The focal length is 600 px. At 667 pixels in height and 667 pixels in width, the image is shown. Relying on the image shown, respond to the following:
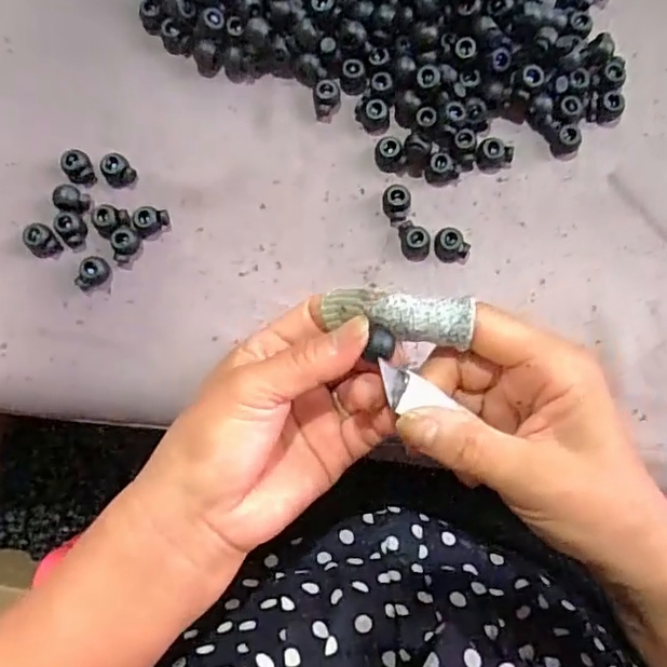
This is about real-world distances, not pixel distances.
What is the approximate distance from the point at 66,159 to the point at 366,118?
6.80 inches

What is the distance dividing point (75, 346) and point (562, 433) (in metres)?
0.259

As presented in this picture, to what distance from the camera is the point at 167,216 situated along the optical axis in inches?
13.60

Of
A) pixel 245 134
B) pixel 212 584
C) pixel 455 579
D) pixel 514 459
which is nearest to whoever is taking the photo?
pixel 514 459

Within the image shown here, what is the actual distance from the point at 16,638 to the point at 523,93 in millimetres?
364

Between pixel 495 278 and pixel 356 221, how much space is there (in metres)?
0.085

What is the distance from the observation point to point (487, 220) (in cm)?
34.2

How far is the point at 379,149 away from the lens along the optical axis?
13.40 inches

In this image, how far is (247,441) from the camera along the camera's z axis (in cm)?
24.9

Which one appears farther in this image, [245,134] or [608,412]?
[245,134]

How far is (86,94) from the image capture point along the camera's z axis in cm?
35.8

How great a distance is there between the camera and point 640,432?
1.072 feet

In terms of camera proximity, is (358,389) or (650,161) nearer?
(358,389)

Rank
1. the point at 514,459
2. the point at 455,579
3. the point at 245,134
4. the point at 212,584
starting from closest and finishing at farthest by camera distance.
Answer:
1. the point at 514,459
2. the point at 212,584
3. the point at 455,579
4. the point at 245,134

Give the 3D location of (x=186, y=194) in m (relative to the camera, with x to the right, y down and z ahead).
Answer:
(-0.085, -0.080, 0.349)

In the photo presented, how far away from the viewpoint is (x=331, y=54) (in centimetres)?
34.4

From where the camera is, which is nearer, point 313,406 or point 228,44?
point 313,406

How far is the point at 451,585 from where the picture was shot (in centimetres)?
31.3

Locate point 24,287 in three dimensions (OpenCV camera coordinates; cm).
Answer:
(-17.6, -2.6, 34.3)

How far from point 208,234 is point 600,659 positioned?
1.010 feet

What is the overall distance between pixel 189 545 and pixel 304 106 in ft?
0.811

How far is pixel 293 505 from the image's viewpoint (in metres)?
0.266

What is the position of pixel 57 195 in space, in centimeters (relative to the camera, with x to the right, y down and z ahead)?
(-15.5, -7.7, 33.8)
